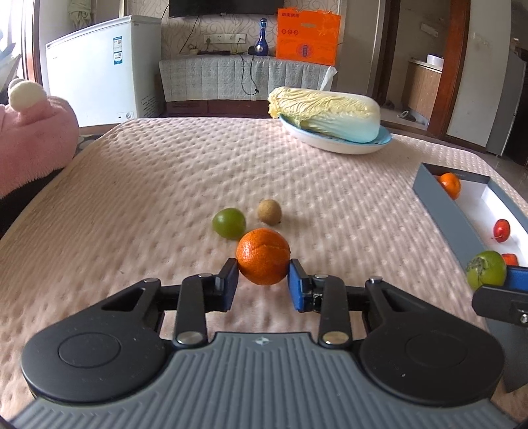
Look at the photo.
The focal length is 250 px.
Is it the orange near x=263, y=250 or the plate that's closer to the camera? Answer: the orange
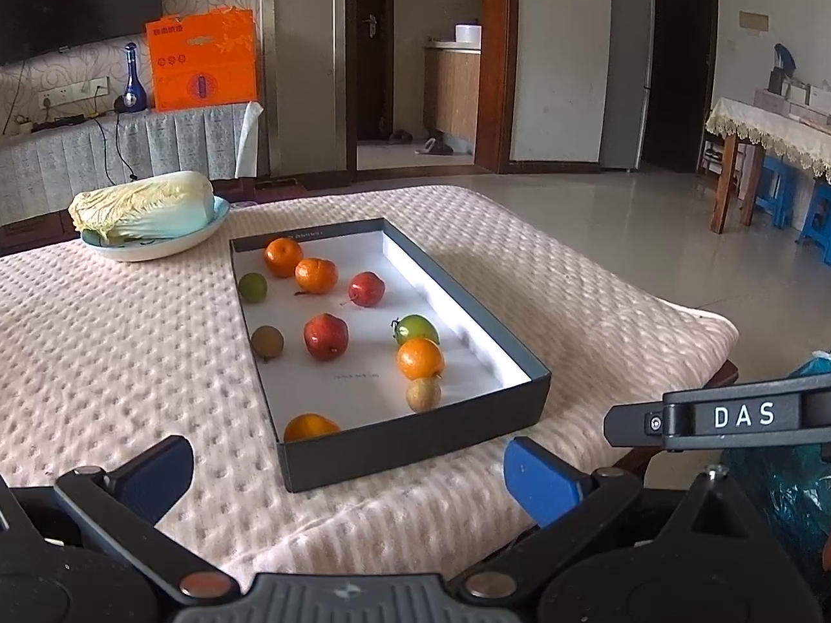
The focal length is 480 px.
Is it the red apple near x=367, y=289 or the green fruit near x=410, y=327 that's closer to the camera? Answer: the green fruit
